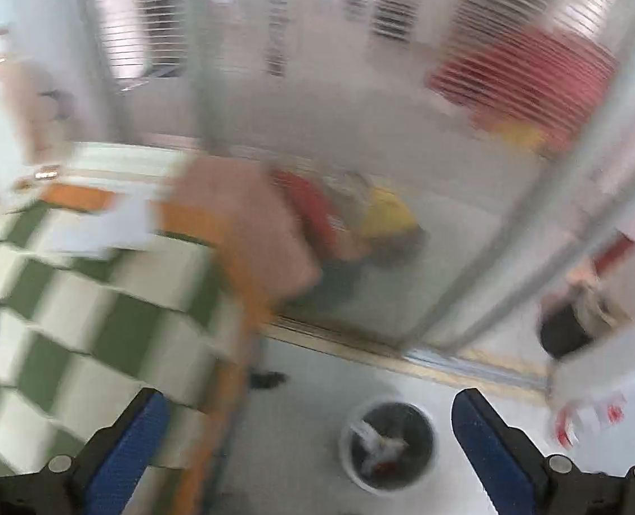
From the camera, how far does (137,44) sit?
1.317 ft

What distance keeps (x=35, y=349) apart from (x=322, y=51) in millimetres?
475

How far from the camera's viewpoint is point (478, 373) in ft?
3.543

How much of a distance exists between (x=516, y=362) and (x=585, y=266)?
2.701ft

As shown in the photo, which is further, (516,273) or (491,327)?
(491,327)

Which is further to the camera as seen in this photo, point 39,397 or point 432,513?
point 432,513

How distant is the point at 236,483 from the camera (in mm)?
820

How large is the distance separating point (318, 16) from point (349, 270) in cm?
53.8

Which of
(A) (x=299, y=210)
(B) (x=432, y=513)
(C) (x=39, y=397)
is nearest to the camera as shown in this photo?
(C) (x=39, y=397)

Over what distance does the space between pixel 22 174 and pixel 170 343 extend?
0.316 m

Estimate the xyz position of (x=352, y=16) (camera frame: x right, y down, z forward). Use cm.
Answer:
(4.2, -28.5, 33.2)

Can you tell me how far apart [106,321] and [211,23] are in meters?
0.392

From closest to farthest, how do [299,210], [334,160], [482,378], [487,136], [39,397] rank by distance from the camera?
[39,397], [487,136], [334,160], [299,210], [482,378]

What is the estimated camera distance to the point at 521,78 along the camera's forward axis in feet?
1.054

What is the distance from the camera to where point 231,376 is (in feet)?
1.380

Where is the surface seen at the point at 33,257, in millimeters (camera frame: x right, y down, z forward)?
(-340, -9, 311)

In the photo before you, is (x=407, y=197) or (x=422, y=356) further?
(x=422, y=356)

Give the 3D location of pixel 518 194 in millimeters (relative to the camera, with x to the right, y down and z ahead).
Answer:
(306, -102, 459)

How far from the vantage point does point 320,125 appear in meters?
0.481

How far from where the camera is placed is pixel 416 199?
0.544 metres

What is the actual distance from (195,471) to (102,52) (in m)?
0.640

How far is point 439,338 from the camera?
3.302 feet

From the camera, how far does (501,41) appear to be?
0.296m
